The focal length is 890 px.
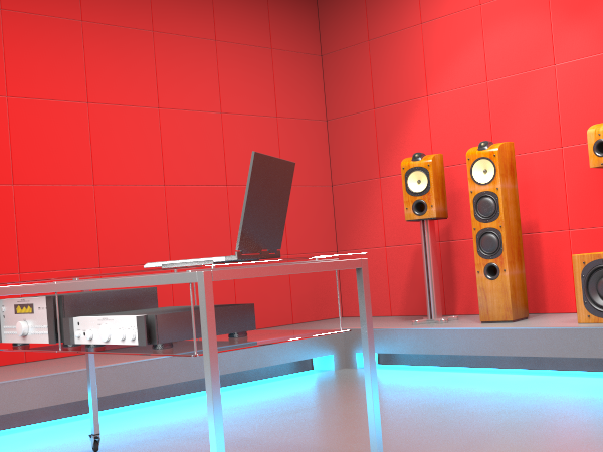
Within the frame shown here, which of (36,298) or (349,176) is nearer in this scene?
(36,298)

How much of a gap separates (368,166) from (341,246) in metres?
0.66

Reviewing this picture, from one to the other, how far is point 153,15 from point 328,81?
1.52 meters

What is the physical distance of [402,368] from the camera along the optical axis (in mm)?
5358

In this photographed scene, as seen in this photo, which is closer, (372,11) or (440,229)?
(440,229)

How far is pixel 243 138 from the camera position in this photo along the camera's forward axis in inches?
246

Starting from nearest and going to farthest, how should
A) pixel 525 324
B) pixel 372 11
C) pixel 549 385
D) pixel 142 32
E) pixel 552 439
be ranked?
1. pixel 552 439
2. pixel 549 385
3. pixel 525 324
4. pixel 142 32
5. pixel 372 11

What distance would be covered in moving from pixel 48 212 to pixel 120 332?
3007 mm

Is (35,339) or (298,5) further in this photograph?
(298,5)

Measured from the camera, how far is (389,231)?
6.35m

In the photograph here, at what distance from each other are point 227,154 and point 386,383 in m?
2.14

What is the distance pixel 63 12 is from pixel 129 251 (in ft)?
4.86

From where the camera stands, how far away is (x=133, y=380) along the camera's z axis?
15.0ft

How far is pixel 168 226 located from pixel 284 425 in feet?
7.54

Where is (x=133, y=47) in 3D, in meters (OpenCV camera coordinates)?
(-1.06, -1.13, 5.70)

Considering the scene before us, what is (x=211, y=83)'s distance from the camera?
6093mm

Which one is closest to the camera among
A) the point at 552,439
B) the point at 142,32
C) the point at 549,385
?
the point at 552,439

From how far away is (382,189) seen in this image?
21.0 feet

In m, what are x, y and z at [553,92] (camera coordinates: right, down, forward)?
(1.52, -0.81, 5.33)

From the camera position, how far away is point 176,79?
5902mm

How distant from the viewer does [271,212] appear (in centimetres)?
252

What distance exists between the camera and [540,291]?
5437 mm

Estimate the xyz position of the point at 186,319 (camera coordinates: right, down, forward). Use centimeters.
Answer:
(-31, 25, 240)
